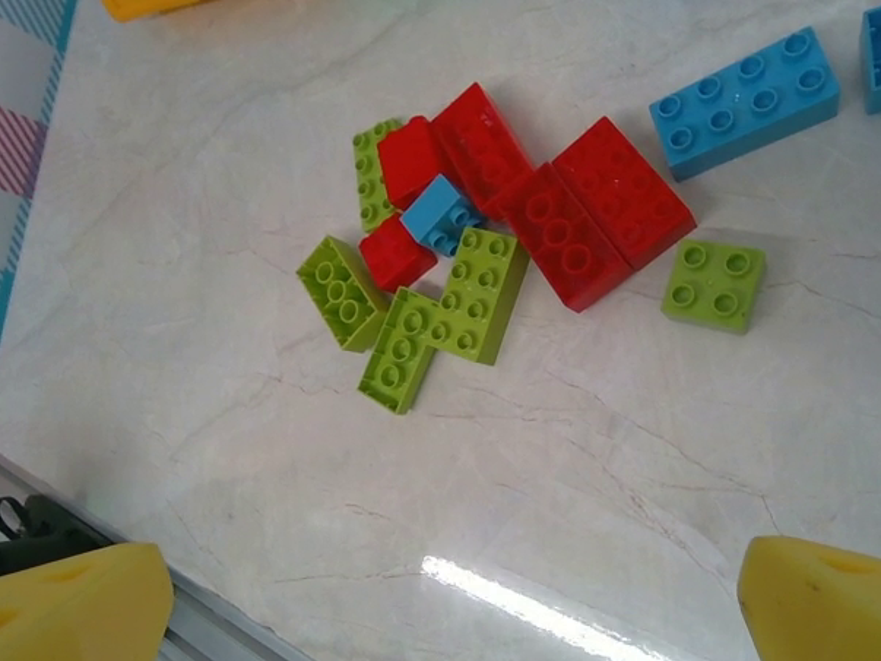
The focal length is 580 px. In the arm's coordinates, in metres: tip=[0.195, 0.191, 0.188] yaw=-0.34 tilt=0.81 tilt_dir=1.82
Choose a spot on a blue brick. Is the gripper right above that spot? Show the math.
Blue brick: pixel (779, 91)
Spot straight below the gripper: (661, 501)
Gap right in the picture ≈ 0.062 m
Gap up in the picture ≈ 0.159 m
Picture right, in the arm's axes = (cos(yaw), sin(yaw)) = (cos(-0.34), sin(-0.34)) = (0.943, -0.333)
Picture up, in the arm's axes = (-sin(yaw), cos(yaw)) = (0.333, 0.943)
Move = gap right * picture right + gap up * picture up = 0.062 * (0.943, -0.333) + 0.159 * (0.333, 0.943) = (0.111, 0.129) m
Target = tip + move = (0.195, 0.191) + (0.111, 0.129) = (0.306, 0.320) m
Distance to move = sqrt(0.111^2 + 0.129^2) = 0.170 m
Lined up (within 0.02 m)? 0.170 >= 0.02, so no
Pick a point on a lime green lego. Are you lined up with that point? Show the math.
Lime green lego: pixel (715, 281)
Spot straight below the gripper: (661, 501)
Gap right in the picture ≈ 0.031 m
Gap up in the picture ≈ 0.086 m
Picture right, in the arm's axes = (cos(yaw), sin(yaw)) = (cos(-0.34), sin(-0.34)) = (0.943, -0.333)
Picture up, in the arm's axes = (-sin(yaw), cos(yaw)) = (0.333, 0.943)
Move = gap right * picture right + gap up * picture up = 0.031 * (0.943, -0.333) + 0.086 * (0.333, 0.943) = (0.058, 0.071) m
Target = tip + move = (0.195, 0.191) + (0.058, 0.071) = (0.253, 0.262) m
Distance to move = sqrt(0.058^2 + 0.071^2) = 0.092 m
Lined up (within 0.02 m)? 0.092 >= 0.02, so no
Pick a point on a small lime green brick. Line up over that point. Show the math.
Small lime green brick: pixel (377, 208)
Spot straight below the gripper: (661, 501)
Gap right in the picture ≈ -0.144 m
Gap up in the picture ≈ 0.163 m
Picture right, in the arm's axes = (cos(yaw), sin(yaw)) = (cos(-0.34), sin(-0.34)) = (0.943, -0.333)
Picture up, in the arm's axes = (-sin(yaw), cos(yaw)) = (0.333, 0.943)
Move = gap right * picture right + gap up * picture up = -0.144 * (0.943, -0.333) + 0.163 * (0.333, 0.943) = (-0.082, 0.202) m
Target = tip + move = (0.195, 0.191) + (-0.082, 0.202) = (0.113, 0.393) m
Distance to move = sqrt((-0.082)^2 + 0.202^2) = 0.218 m
Already lined up (within 0.02 m)? 0.218 >= 0.02, so no
